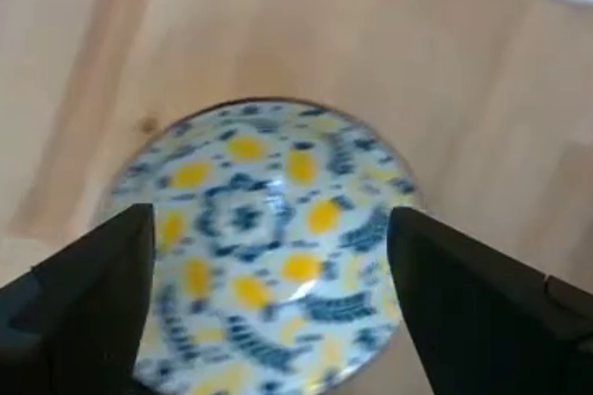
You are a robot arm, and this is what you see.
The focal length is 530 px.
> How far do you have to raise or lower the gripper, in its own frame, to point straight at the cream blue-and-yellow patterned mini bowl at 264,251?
down: 6.8 centimetres
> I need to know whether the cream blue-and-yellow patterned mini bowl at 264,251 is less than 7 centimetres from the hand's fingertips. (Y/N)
N
